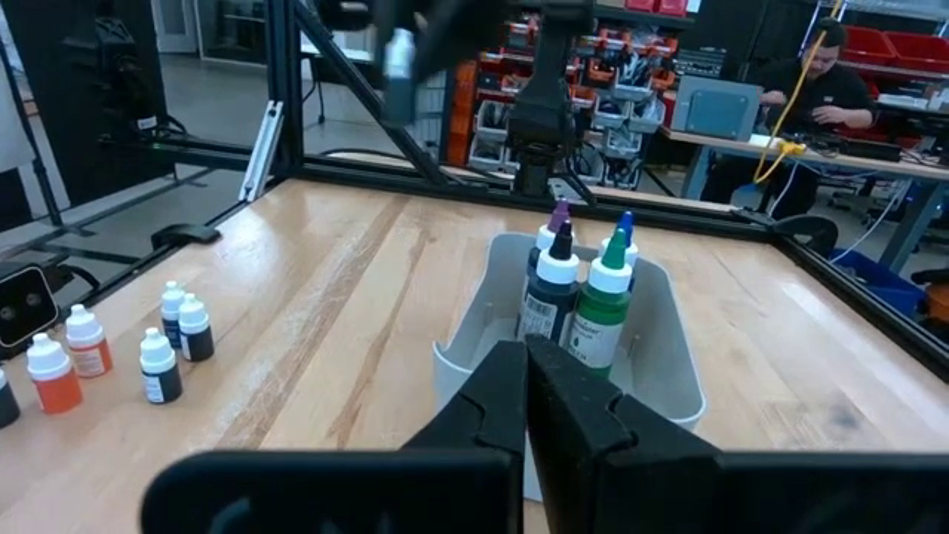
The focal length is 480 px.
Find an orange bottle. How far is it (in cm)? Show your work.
Location: (51, 370)
Edge pixels: (39, 333), (65, 411)
Span in pixels = sqrt((65 - 39)^2 + (411 - 333)^2) = 82 px
Actual span: about 4.9 cm
Distance from the camera = focal length * actual span / span in pixels = 480 * 4.9 / 82 = 28.7 cm
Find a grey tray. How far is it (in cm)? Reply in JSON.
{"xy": [654, 373], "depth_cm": 32.6}
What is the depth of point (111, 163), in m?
2.477
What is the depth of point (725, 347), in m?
0.435
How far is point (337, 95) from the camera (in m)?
4.160
